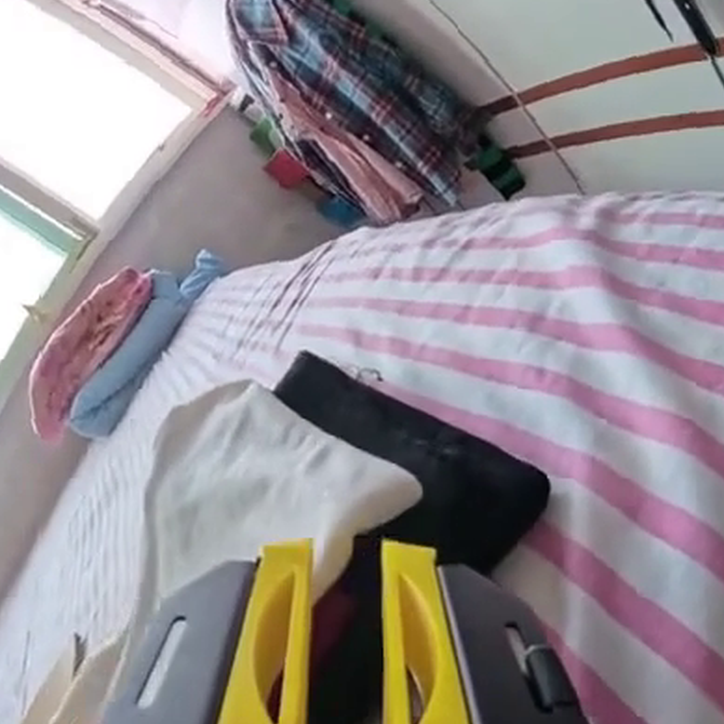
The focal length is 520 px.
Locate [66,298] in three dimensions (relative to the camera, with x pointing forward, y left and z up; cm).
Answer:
(287.8, 171.9, 48.3)

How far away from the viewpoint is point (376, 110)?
7.252ft

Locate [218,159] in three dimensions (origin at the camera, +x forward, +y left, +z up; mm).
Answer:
(3249, 865, 1328)

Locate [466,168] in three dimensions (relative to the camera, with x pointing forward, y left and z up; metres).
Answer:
(2.336, -0.455, 0.885)

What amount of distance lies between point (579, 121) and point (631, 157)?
0.236 metres

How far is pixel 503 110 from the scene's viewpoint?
7.085 ft

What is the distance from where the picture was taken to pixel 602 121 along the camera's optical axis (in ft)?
6.136

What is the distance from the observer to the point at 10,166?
9.332 feet

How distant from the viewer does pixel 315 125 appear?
235.9cm

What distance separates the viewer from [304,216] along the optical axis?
3431 mm

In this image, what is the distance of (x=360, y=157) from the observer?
7.902ft

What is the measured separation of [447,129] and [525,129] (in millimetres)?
324

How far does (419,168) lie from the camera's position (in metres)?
2.297

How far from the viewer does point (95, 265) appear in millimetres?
2973
